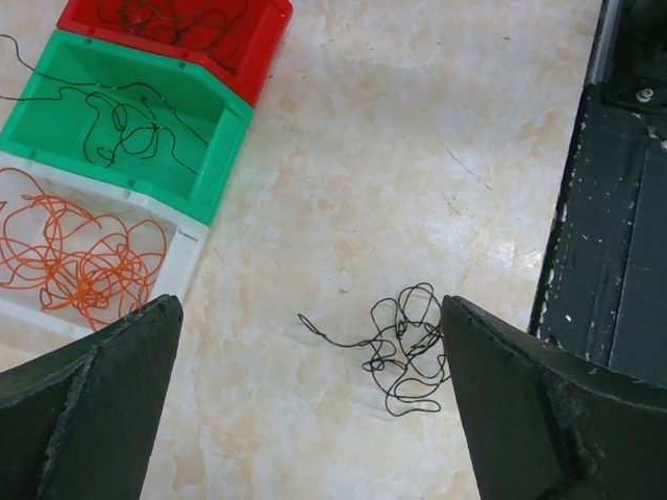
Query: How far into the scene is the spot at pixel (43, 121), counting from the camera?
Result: about 38.1 centimetres
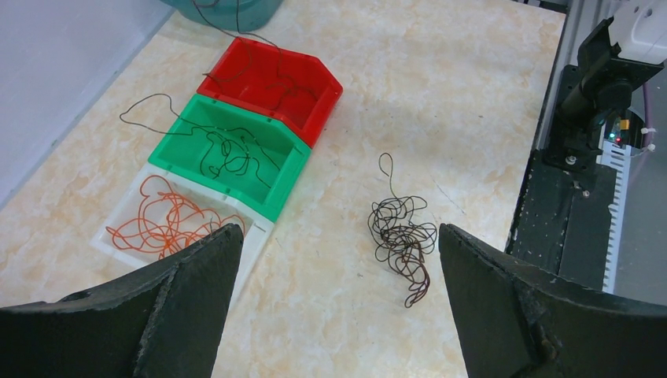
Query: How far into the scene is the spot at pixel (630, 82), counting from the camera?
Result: about 40.6 centimetres
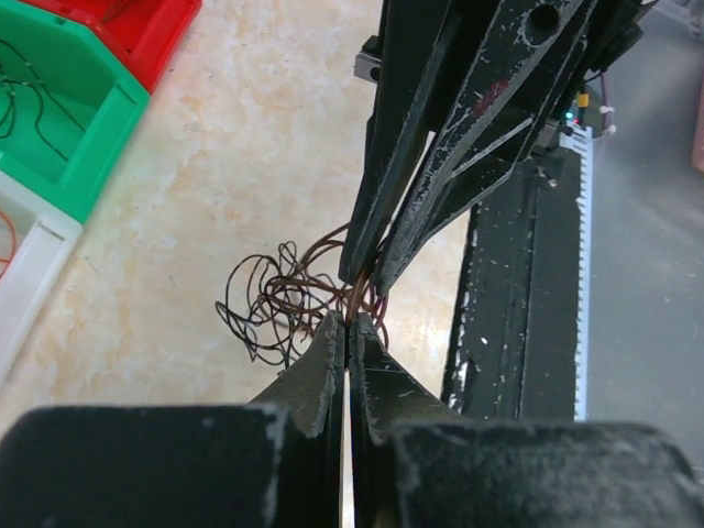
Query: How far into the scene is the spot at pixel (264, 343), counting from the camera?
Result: about 36.1 centimetres
